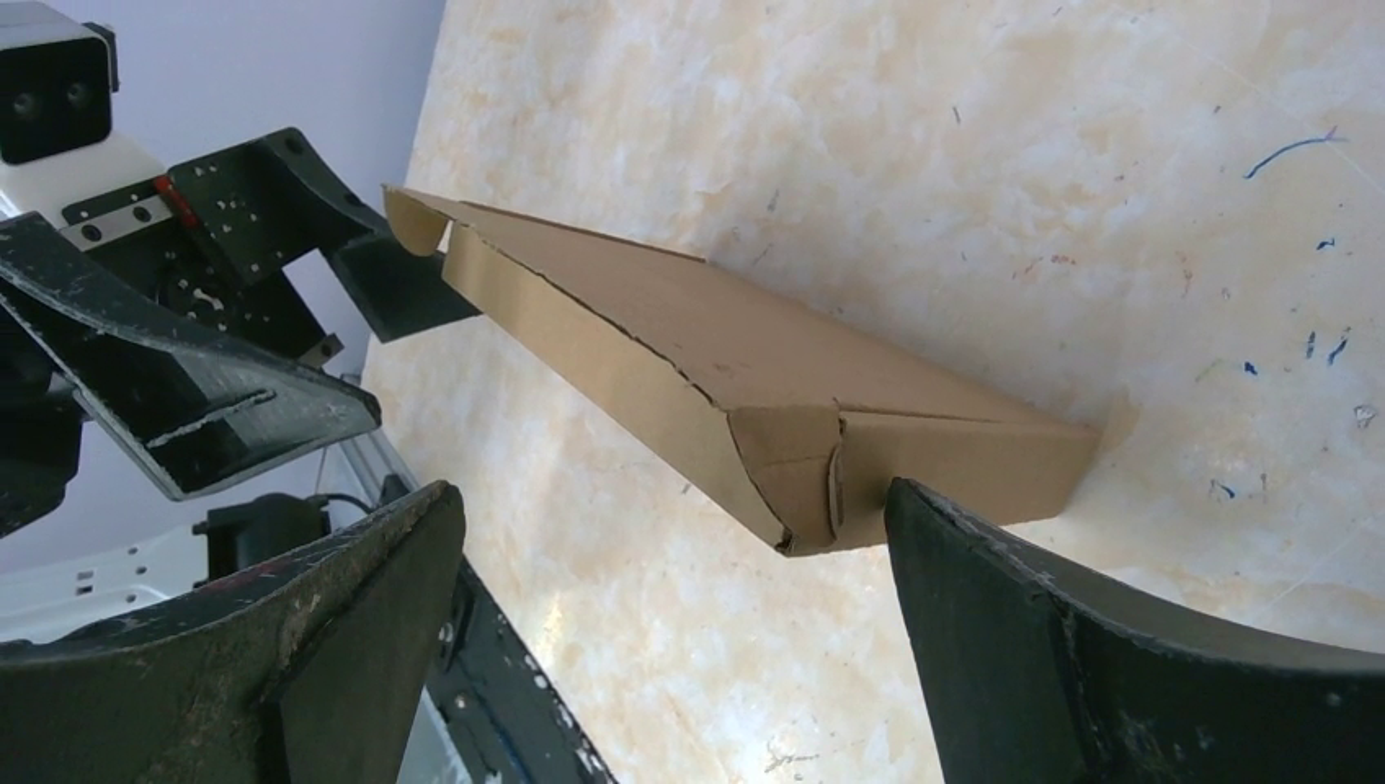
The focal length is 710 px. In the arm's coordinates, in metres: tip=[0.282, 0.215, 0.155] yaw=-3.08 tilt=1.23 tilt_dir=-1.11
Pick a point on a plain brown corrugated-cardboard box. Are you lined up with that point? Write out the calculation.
Plain brown corrugated-cardboard box: pixel (791, 412)
Going straight down, the gripper lands at: (980, 510)
Gap right in the image ≈ 0.024 m (measured parallel to the ground, though from here the point appears left of the landing spot)
Gap up in the image ≈ 0.016 m
Image right, in the arm's axes = (cos(yaw), sin(yaw)) = (cos(-3.08), sin(-3.08)) = (-0.998, -0.062)
Image up, in the arm's axes = (-sin(yaw), cos(yaw)) = (0.062, -0.998)
Move = gap right × image right + gap up × image up = 0.024 × (-0.998, -0.062) + 0.016 × (0.062, -0.998) = (-0.023, -0.017) m
New position = tip + move = (0.282, 0.215) + (-0.023, -0.017) = (0.259, 0.198) m
Length of the move = √((-0.023)² + (-0.017)²) = 0.029 m
Lined up (within 0.02 m)? 0.029 ≥ 0.02, so no
